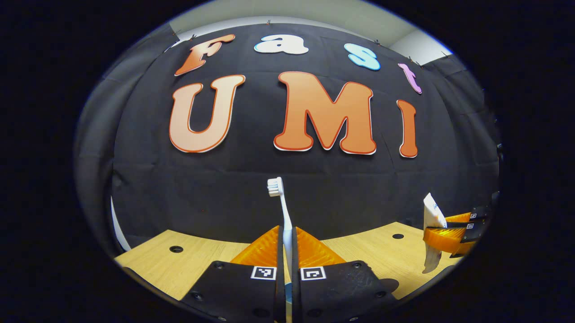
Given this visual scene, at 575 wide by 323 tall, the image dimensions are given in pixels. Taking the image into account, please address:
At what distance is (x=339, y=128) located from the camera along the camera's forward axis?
1.485 ft

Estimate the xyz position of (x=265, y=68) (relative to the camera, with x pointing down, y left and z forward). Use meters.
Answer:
(-0.406, 0.077, 0.416)

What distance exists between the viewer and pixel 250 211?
0.455 meters

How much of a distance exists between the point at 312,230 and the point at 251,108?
21.22 inches

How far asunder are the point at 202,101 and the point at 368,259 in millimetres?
853

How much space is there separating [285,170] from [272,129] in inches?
5.95

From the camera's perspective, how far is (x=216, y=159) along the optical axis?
1.383 ft

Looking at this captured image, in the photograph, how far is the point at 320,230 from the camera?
0.495m

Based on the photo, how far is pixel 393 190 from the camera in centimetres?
51.5

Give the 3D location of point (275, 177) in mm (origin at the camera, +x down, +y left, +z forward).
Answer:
(46, 35, 449)

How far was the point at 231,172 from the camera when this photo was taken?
16.98 inches

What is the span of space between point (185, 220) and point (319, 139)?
24.18 inches

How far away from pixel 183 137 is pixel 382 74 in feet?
3.161

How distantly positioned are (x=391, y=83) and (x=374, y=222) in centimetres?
80.3

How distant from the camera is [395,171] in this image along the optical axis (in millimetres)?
504

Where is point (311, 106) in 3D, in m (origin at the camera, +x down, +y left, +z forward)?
(-0.217, -0.083, 0.435)

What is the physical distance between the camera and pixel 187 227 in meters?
0.433

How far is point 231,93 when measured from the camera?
0.407 meters
